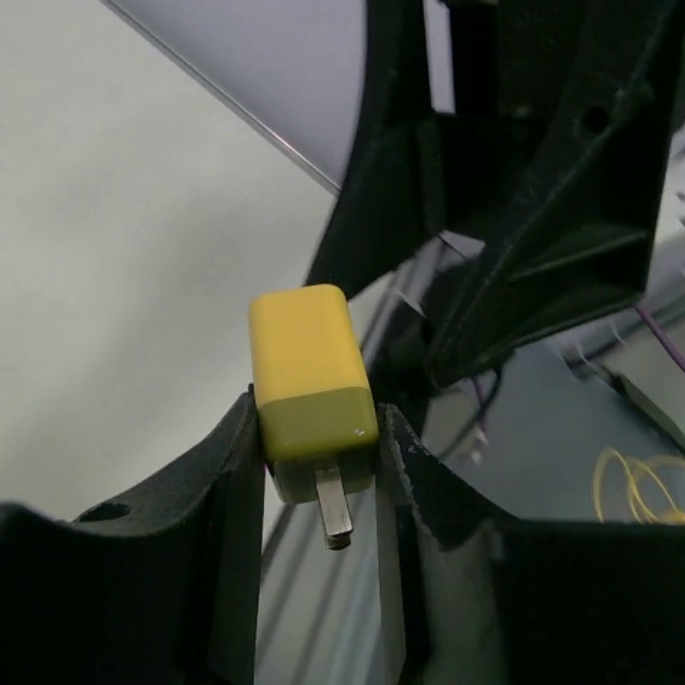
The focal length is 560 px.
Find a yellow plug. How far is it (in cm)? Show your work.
Position in the image: (313, 393)
Edges: (261, 428), (372, 409)
Span in pixels = √((372 - 261)² + (428 - 409)²) = 113 px
Physical span ≈ 2.4 cm
Depth = focal length × physical span / span in pixels = 560 × 2.4 / 113 = 11.9 cm
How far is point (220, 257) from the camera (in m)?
0.495
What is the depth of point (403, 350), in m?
0.516
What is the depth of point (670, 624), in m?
0.032
